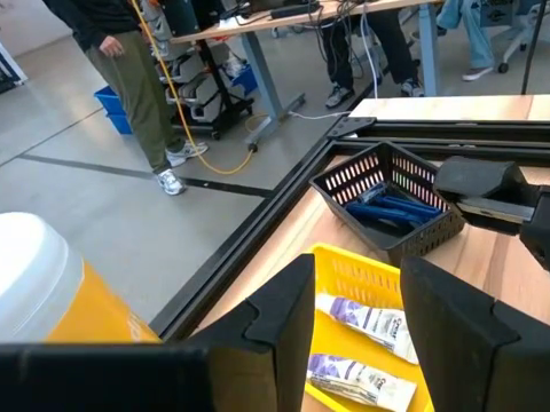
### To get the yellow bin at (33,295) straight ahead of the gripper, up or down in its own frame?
down

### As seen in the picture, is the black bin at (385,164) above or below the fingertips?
Above

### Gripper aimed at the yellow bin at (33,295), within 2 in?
No

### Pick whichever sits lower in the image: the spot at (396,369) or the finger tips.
The spot at (396,369)

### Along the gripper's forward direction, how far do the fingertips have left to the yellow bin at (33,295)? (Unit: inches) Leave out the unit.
1.1

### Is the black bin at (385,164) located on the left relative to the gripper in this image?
No

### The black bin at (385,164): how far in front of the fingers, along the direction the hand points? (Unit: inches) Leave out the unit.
14.1

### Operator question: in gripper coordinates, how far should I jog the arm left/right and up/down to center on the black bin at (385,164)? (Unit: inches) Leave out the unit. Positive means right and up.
[2.5, -1.9]

